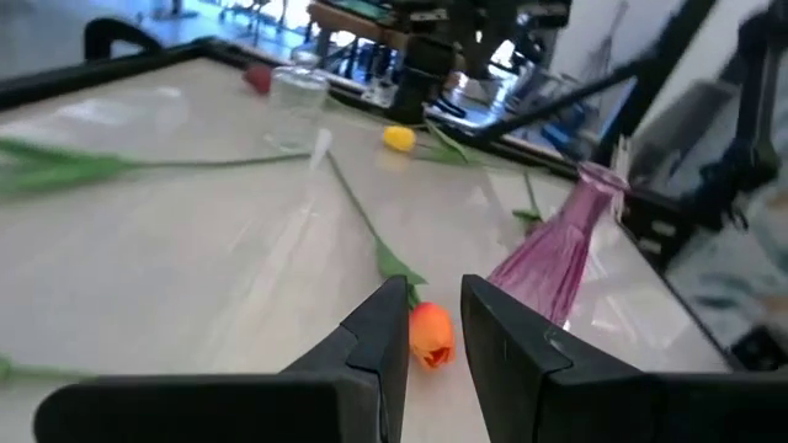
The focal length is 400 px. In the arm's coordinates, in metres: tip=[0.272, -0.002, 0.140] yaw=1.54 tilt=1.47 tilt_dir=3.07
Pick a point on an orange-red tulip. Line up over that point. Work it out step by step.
Orange-red tulip: pixel (430, 335)
Spot straight below the gripper: below the picture
Offset right in the picture ≈ 0.043 m
Offset up in the picture ≈ 0.107 m
Picture right, in the arm's axes = (cos(yaw), sin(yaw)) = (cos(1.54), sin(1.54)) = (0.031, 1.000)
Picture up, in the arm's axes = (-sin(yaw), cos(yaw)) = (-1.000, 0.031)
Move = offset right × picture right + offset up × picture up = 0.043 × (0.031, 1.000) + 0.107 × (-1.000, 0.031) = (-0.106, 0.046) m
New position = tip + move = (0.272, -0.002) + (-0.106, 0.046) = (0.166, 0.044) m
Length of the move = √((-0.106)² + 0.046²) = 0.116 m
Lined up to begin with (within 0.02 m)? 0.116 ≥ 0.02, so no
